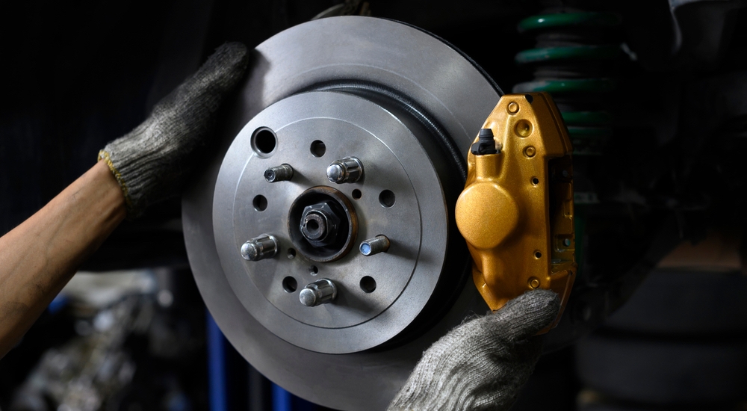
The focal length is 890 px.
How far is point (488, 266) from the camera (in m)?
0.710
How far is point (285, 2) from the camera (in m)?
0.971
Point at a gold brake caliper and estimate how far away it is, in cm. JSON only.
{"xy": [521, 202], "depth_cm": 69.5}
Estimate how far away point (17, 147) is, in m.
0.969
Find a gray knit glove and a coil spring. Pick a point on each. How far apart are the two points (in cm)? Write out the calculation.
Gray knit glove: pixel (173, 132), depth ≈ 84.8 cm
Coil spring: pixel (574, 70), depth ≈ 84.1 cm
Gap in the image plane ≈ 38.7 cm
Depth gap = 84.8 - 84.1 = 0.7 cm
Straight-line distance = sqrt(gap in the image plane^2 + depth gap^2) = sqrt(38.7^2 + 0.7^2) = 38.7 cm
